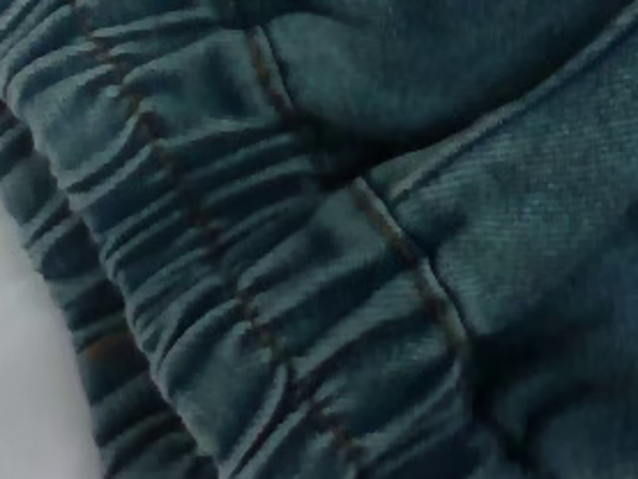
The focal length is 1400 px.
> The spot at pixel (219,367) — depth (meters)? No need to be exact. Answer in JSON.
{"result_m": 0.23}
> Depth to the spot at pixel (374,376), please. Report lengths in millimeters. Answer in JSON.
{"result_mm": 232}
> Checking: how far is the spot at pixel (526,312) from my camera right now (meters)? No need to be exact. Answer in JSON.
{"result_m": 0.24}
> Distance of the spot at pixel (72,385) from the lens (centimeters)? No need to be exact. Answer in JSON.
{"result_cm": 25}
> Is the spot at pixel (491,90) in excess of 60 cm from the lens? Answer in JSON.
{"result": false}
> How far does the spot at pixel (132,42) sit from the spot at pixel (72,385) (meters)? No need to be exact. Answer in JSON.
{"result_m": 0.06}
